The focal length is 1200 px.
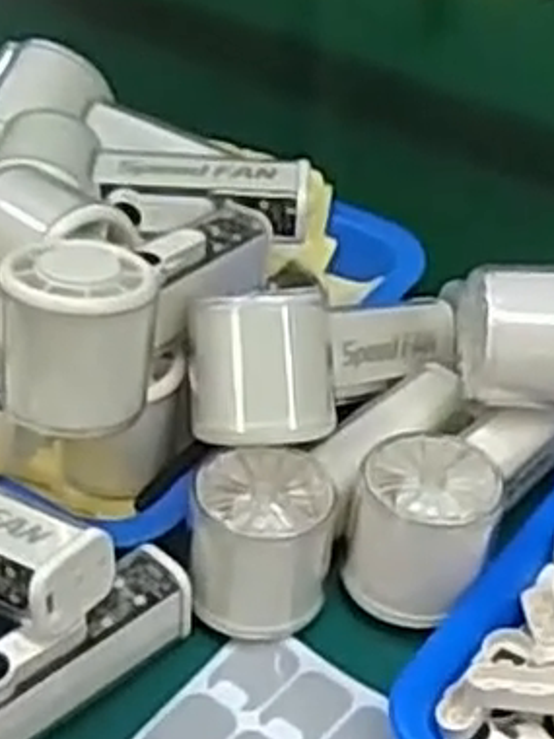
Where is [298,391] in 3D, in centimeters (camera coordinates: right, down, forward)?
(0.8, 0.9, 48.0)

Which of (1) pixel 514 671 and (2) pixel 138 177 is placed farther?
(2) pixel 138 177

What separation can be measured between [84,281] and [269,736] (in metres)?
0.180

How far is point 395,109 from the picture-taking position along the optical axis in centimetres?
106.3

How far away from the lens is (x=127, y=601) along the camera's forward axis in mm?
445

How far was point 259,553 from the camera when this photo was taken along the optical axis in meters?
0.454

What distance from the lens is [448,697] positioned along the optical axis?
0.426 meters

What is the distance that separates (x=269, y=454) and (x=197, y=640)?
3.15 inches

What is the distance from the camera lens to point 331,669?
1.499 ft

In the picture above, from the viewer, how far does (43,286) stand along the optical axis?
431mm

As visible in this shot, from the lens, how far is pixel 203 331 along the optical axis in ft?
1.583

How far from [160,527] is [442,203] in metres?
0.669

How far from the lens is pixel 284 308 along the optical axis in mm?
478

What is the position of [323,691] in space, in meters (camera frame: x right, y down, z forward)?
(0.018, 0.123, 0.449)

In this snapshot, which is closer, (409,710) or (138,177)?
(409,710)

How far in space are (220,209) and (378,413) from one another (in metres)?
0.121

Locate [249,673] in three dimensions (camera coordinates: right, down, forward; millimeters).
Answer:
(-11, 118, 458)

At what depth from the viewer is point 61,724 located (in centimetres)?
43.4

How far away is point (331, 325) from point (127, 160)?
14.0 cm

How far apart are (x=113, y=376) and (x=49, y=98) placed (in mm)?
212
